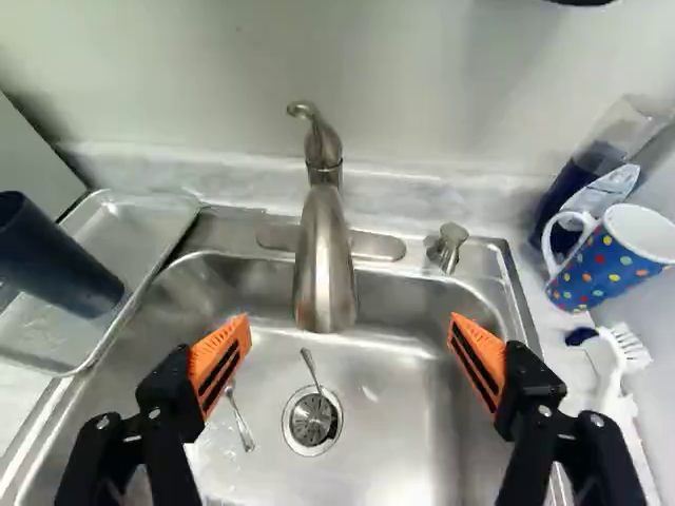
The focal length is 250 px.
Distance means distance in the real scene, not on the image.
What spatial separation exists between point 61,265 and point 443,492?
0.63m

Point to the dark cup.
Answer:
(54, 259)

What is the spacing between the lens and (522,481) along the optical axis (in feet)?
0.26

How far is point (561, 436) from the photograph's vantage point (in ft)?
0.33

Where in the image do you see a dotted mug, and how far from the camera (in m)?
(605, 264), 0.284 m

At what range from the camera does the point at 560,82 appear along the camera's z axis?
0.31 metres

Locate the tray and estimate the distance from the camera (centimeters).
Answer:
(142, 227), 47.0 centimeters

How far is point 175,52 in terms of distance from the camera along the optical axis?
0.33m

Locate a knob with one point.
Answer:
[449,248]

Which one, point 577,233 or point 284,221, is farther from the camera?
point 284,221

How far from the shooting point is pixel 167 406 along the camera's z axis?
0.345ft

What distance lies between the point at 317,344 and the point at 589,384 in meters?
0.44

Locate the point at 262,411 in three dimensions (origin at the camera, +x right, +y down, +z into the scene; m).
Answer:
(-0.162, 0.283, 0.481)

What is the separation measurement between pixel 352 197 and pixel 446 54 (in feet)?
0.77

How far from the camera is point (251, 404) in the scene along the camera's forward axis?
1.597 ft

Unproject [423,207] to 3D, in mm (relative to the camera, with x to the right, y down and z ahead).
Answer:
(137, -101, 453)

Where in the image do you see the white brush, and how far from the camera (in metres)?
(612,369), 0.286 metres

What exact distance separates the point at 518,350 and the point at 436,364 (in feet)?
1.40

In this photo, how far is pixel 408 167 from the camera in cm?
42.2

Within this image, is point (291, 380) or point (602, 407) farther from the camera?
point (291, 380)

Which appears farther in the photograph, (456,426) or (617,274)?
(456,426)

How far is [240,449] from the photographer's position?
446 mm

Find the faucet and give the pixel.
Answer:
(324, 264)
